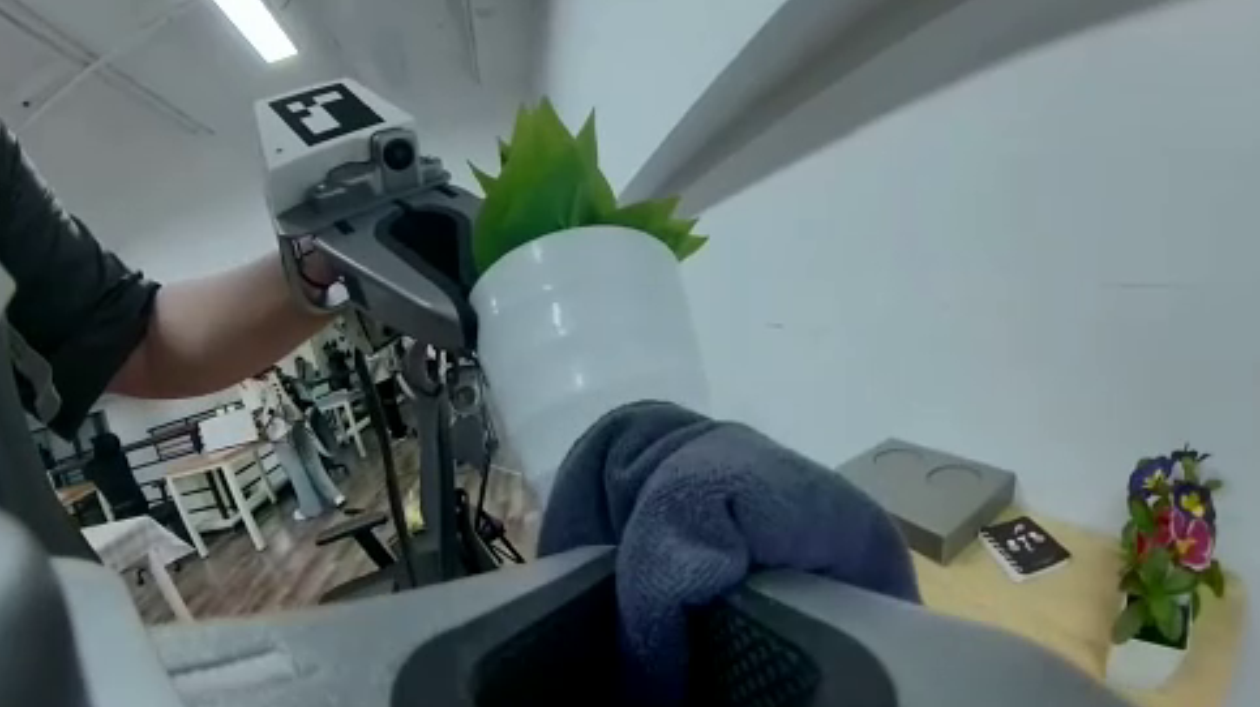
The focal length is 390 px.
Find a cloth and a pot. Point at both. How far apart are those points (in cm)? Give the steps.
Cloth: at (700, 502), depth ≈ 8.7 cm
Pot: at (583, 316), depth ≈ 14.4 cm
Difference across the image ≈ 6.1 cm
Depth difference = 14.4 - 8.7 = 5.7 cm
Total distance = sqrt(difference across the image^2 + depth difference^2) = sqrt(6.1^2 + 5.7^2) = 8.3 cm
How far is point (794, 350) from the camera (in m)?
0.896
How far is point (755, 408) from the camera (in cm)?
113.1
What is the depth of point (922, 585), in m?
0.395
